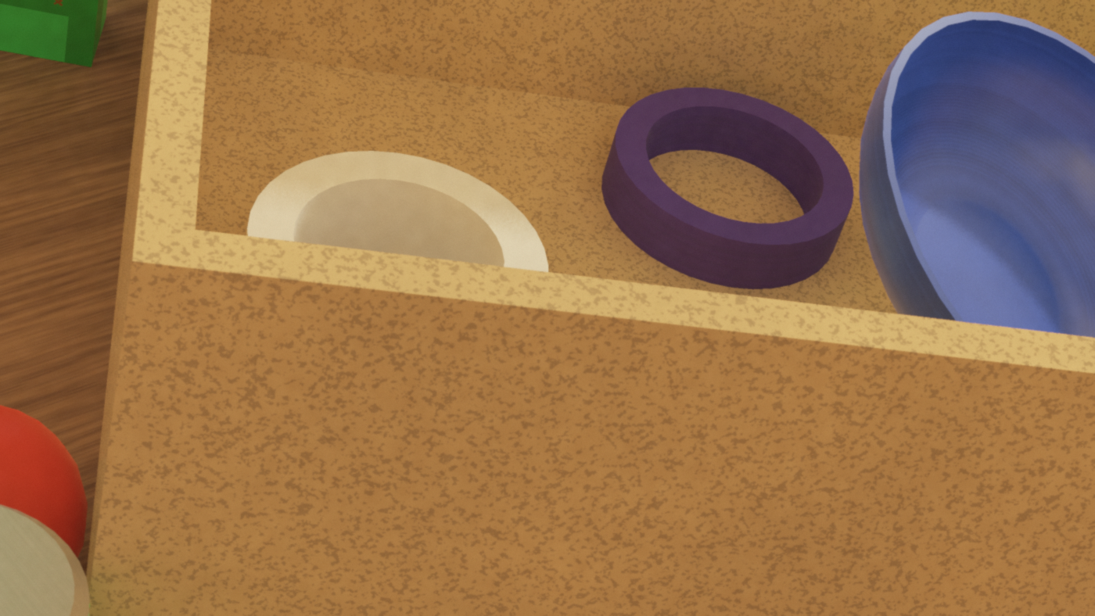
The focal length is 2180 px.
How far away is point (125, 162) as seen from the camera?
854 mm

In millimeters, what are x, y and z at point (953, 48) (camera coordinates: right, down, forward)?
(134, -86, 720)

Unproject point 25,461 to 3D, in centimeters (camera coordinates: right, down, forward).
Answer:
(-15.5, 4.6, 64.5)

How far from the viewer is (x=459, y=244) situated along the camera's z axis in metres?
0.810

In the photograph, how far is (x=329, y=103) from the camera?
0.907 m

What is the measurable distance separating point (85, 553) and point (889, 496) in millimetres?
281

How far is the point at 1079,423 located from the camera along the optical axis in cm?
54.4

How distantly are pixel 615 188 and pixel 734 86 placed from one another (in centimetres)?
9.6

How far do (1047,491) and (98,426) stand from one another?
33.9cm

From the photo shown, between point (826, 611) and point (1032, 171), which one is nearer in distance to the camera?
point (826, 611)

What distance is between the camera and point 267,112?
893 millimetres

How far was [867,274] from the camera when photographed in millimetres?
902

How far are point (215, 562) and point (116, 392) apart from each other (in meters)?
0.064

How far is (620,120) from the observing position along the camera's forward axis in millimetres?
902

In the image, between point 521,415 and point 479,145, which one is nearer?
point 521,415

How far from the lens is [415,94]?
924mm

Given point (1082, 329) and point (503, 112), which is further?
point (503, 112)
